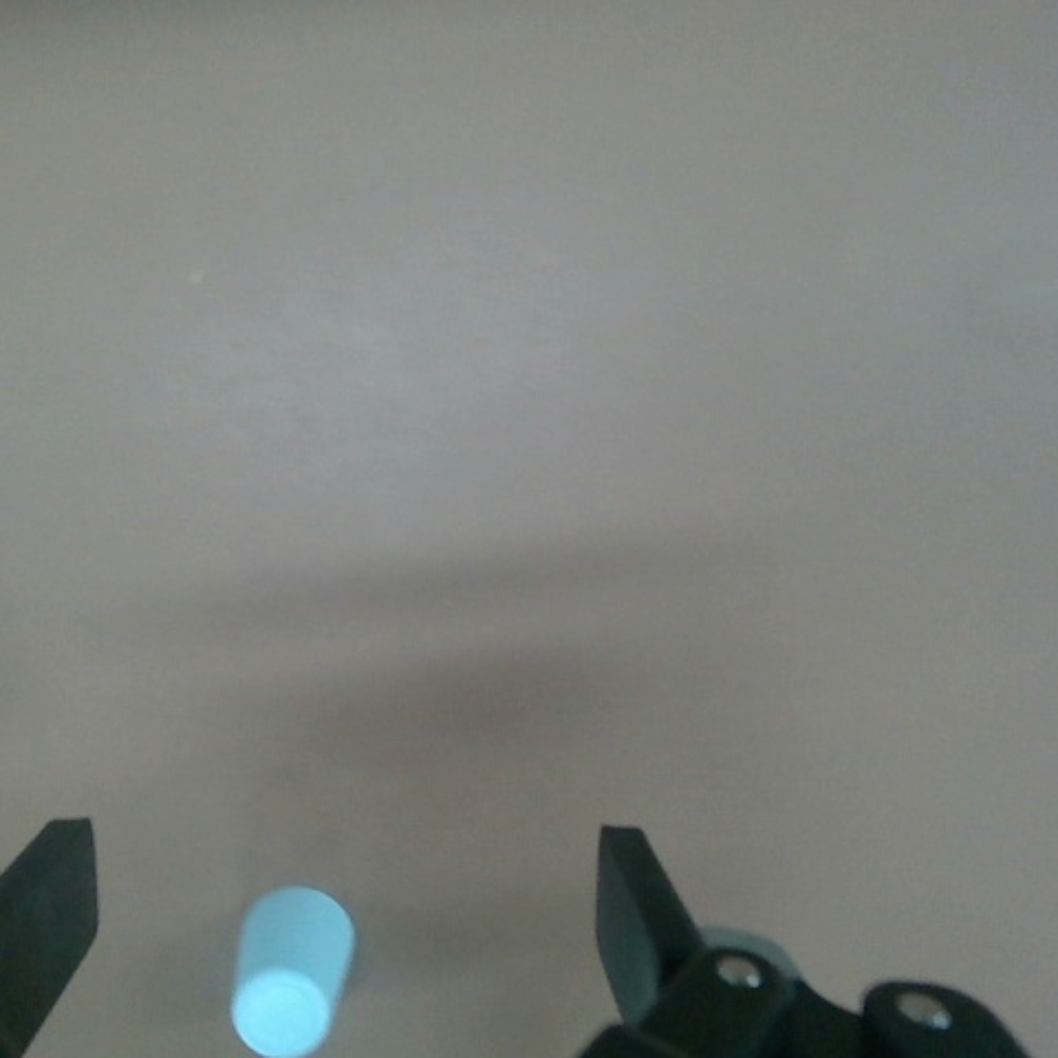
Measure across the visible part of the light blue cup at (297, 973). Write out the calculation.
True size ≈ 6.7 cm
Opposite edges: (238, 965), (345, 980)
Size in the image = sqrt((345 - 238)^2 + (980 - 965)^2) = 108 px
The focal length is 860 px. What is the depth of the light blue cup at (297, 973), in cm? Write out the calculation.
Depth = focal length * true size / size in the image = 860 * 6.7 / 108 = 53.4 cm
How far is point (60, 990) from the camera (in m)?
0.134
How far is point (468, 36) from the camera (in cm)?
52.3
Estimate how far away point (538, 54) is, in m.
0.525
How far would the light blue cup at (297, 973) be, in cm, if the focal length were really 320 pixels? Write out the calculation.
Depth = focal length * true size / size in the image = 320 * 6.7 / 108 = 19.9 cm
